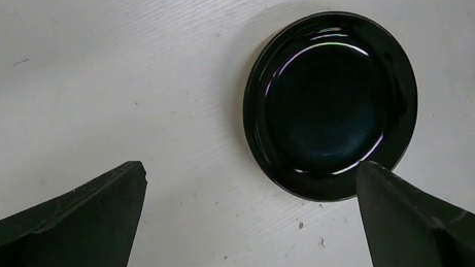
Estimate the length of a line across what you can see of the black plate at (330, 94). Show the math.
True span ≈ 14.5 cm
Opposite edges: (255, 157), (403, 52)
Apparent span = √((403 − 255)² + (157 − 52)²) = 181 px
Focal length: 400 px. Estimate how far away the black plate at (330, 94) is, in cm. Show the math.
Depth = focal length × true span ÷ apparent span = 400 × 14.5 ÷ 181 = 32.0 cm
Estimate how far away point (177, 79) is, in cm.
30.8
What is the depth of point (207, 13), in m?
0.308
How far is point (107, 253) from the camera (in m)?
0.115
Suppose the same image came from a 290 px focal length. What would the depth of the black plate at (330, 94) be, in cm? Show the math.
Depth = focal length × true span ÷ apparent span = 290 × 14.5 ÷ 181 = 23.2 cm
